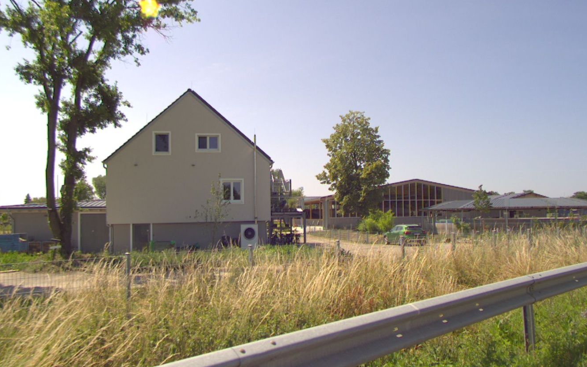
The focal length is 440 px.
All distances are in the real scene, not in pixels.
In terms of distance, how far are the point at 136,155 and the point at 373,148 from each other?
1318 inches

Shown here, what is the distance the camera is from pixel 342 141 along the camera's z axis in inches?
2262

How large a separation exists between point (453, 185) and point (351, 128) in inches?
1076

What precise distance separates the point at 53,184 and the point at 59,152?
1851 millimetres

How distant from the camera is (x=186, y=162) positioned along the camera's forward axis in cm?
2875

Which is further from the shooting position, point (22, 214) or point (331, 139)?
point (331, 139)

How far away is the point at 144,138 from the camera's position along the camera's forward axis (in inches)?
1115

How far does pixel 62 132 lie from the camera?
22.0m

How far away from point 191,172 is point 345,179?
93.2 ft

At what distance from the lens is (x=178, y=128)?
94.5 feet

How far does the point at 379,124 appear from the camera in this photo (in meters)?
55.4

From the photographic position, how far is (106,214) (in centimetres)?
2754

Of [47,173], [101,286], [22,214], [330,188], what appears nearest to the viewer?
[101,286]

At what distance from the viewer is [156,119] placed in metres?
28.5

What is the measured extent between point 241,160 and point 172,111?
18.2 feet

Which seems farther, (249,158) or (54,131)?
(249,158)

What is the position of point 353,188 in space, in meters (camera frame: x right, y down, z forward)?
(7.17, 0.62, 54.21)

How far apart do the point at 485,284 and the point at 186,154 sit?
73.1ft

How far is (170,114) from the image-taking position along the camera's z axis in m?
28.7

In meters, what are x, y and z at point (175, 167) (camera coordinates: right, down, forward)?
(-7.83, -1.02, 28.58)

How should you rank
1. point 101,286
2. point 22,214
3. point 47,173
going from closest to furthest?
point 101,286 < point 47,173 < point 22,214

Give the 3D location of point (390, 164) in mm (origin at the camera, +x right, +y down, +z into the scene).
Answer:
(11904, -2248, 56037)

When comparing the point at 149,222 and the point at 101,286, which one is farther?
the point at 149,222
